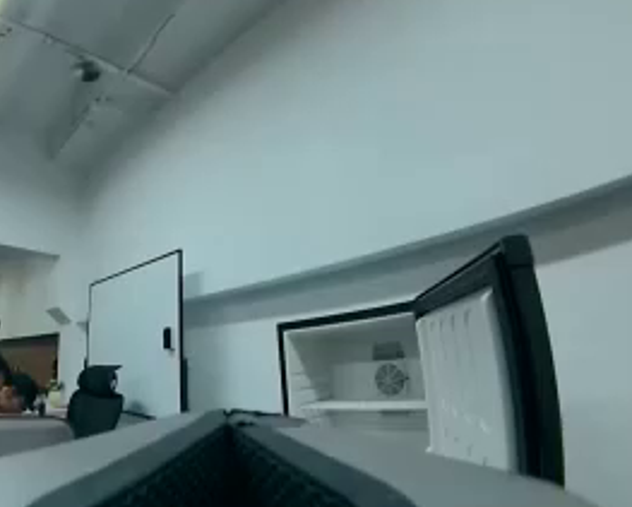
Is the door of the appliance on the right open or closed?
The door of the appliance is open.
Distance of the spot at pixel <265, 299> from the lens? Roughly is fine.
From where the picture was taken, the spot at pixel <265, 299> is about 6 feet away.
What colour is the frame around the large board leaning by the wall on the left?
The frame around the board is black.
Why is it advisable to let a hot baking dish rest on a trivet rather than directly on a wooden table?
A trivet shields the table from heat that could scorch or mark the wood.
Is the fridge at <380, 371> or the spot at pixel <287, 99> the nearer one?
Looking at the fridge at <380, 371> and the spot at pixel <287, 99>, what sits nearer the lens is the fridge at <380, 371>.
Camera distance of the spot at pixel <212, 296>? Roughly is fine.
The photo places the spot at pixel <212, 296> at a depth of 6 feet.
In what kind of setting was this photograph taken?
An indoor office or workshop space.
